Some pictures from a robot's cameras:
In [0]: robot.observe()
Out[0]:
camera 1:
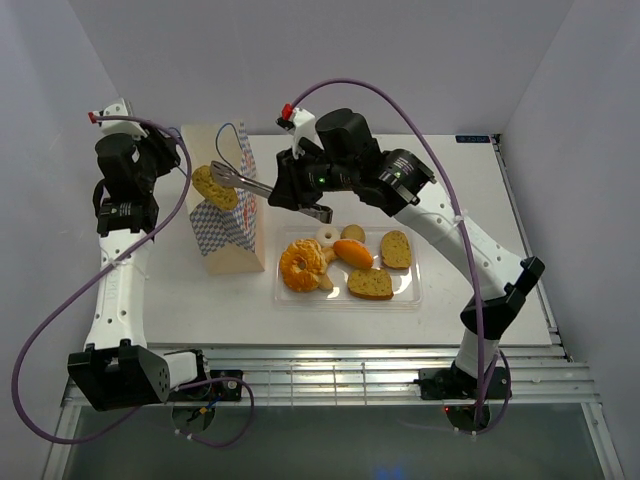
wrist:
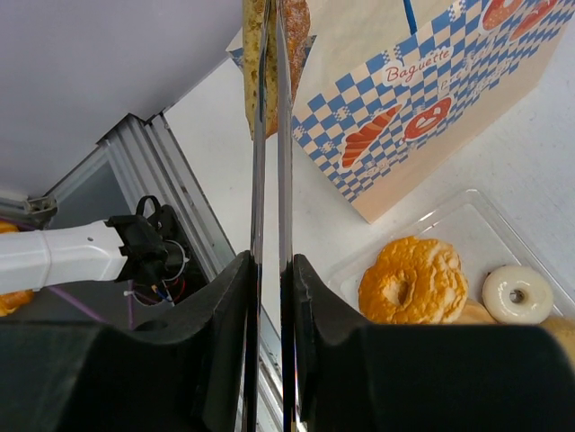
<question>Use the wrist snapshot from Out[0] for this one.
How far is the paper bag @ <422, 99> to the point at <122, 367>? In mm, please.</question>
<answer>About 320 mm, straight-line.</answer>
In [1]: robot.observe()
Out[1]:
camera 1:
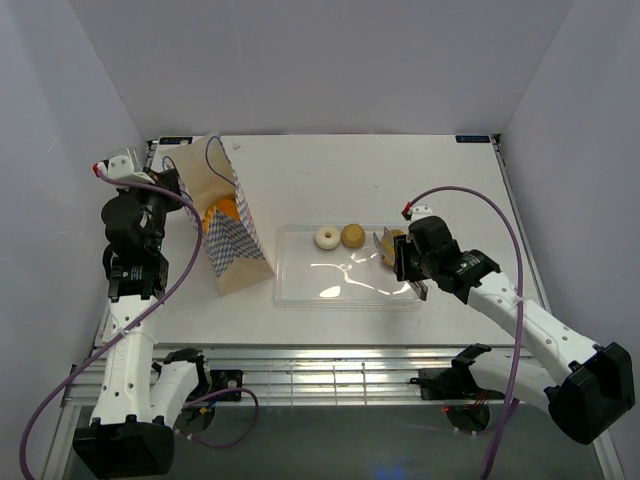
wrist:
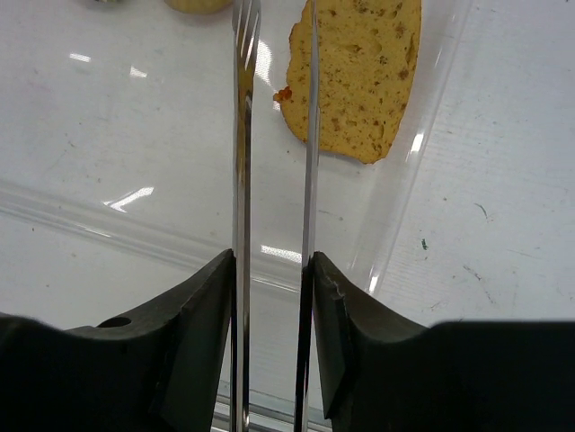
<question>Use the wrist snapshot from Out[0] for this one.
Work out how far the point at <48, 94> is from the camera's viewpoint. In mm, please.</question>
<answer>About 567 mm from the camera.</answer>
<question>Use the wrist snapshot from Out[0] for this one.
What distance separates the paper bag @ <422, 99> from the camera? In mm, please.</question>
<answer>Roughly 302 mm from the viewpoint.</answer>
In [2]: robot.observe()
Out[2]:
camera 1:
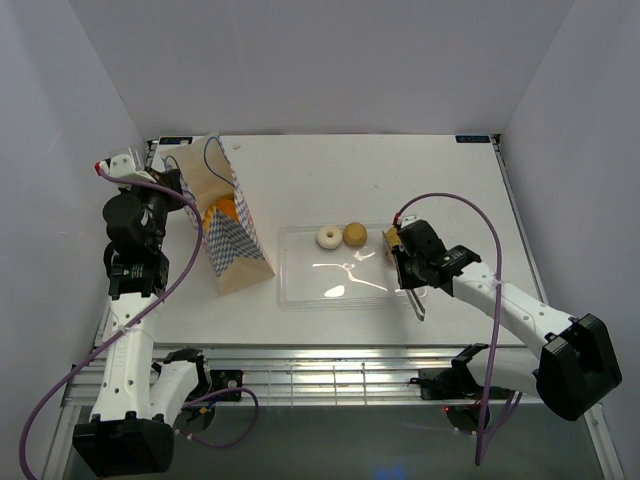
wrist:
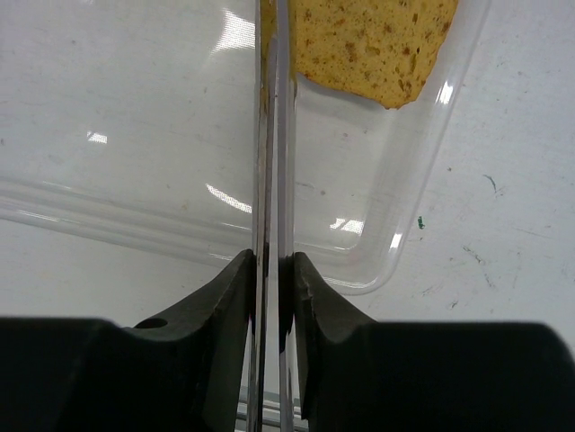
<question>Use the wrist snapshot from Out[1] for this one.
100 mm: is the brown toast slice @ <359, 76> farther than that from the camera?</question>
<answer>Yes</answer>
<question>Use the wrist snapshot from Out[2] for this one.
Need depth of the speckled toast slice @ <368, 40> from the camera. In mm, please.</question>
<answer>That's 154 mm.</answer>
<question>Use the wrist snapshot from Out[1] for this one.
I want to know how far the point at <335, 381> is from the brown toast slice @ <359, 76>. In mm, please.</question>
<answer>That's roughly 184 mm.</answer>
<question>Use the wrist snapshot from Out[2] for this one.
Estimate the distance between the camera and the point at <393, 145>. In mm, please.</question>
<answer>Depth: 195 mm.</answer>
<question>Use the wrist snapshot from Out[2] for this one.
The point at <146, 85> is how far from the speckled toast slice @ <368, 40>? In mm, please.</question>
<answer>Roughly 115 mm in a straight line.</answer>
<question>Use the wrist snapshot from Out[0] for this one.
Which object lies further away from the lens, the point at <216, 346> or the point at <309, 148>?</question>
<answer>The point at <309, 148>, it's more distant.</answer>
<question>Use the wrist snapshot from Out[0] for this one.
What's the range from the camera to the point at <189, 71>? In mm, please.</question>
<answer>About 672 mm.</answer>
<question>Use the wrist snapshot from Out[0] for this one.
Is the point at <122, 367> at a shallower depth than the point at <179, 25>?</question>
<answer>Yes</answer>
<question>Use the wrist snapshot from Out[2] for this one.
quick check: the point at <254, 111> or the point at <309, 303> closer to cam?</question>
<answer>The point at <309, 303> is the nearer one.</answer>
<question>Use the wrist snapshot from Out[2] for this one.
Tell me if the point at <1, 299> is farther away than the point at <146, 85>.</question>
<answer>Yes</answer>
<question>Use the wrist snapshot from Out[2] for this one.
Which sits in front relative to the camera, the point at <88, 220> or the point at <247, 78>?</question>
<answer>The nearer one is the point at <247, 78>.</answer>
